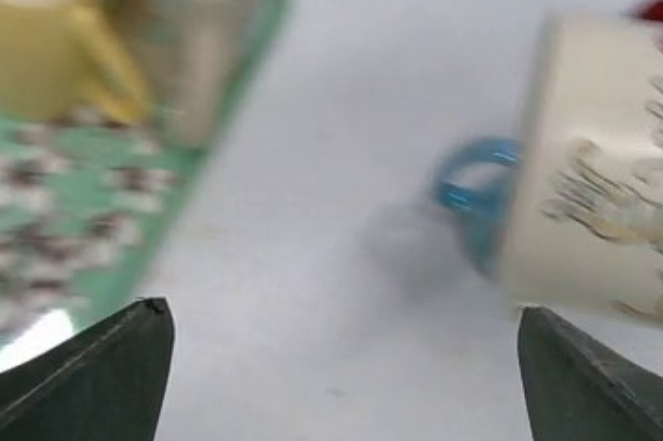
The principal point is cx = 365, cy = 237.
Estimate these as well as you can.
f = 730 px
> What is the position of the mug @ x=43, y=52 in millimeters, measured from the camera along the axes x right, y down, z forward?
(-162, -93, 364)
